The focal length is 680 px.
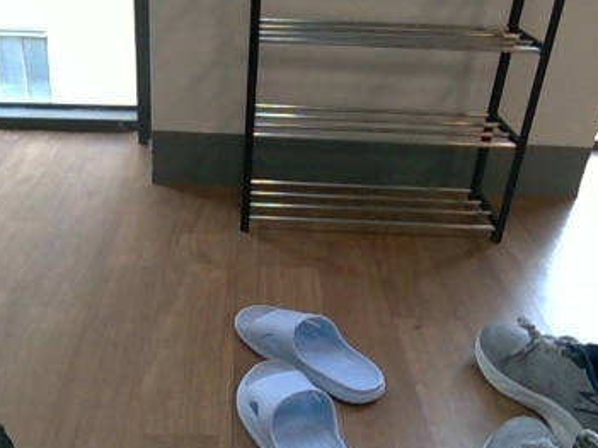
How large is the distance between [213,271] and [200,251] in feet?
0.258

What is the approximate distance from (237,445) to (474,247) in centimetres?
69.2

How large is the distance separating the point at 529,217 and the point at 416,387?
0.674m

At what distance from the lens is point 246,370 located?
2.979 ft

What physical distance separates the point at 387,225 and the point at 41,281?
0.662 metres

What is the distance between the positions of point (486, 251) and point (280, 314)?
0.517 m

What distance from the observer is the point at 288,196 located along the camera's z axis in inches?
57.97

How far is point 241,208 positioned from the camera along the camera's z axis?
138.5cm

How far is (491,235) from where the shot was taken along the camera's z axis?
53.14 inches

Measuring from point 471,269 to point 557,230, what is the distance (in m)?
0.283

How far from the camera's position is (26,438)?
752 millimetres

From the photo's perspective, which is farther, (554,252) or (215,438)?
(554,252)

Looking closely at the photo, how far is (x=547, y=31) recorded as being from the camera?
1.312 m

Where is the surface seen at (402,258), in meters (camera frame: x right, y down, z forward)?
(0.184, 0.063, 1.251)

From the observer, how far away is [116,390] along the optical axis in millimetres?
844

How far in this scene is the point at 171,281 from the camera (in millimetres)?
1115

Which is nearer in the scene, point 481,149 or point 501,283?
point 501,283

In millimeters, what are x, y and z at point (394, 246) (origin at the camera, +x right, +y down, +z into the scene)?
(174, 44, 1293)

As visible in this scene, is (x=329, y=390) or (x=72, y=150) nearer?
(x=329, y=390)

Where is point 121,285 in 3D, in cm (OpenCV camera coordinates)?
(-29.1, 10.0, 109.3)

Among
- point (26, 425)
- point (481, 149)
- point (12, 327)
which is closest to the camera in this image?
point (26, 425)

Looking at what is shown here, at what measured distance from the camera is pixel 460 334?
40.57 inches

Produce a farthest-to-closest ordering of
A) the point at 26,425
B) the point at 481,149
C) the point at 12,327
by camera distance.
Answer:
the point at 481,149
the point at 12,327
the point at 26,425
